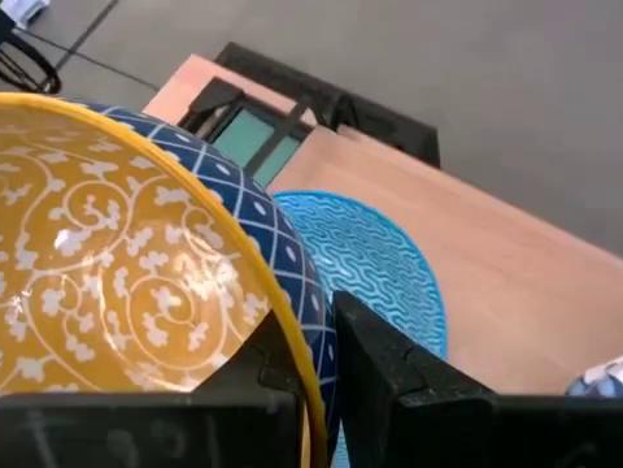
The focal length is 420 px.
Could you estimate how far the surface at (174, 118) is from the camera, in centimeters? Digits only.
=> 59.3
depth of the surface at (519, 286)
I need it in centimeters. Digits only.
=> 24.5
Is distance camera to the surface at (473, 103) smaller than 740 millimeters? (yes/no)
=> No.
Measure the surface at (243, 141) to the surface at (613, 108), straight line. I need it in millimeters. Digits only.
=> 1132
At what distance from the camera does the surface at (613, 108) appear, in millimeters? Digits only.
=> 1189
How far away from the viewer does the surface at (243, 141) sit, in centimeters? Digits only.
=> 52.6
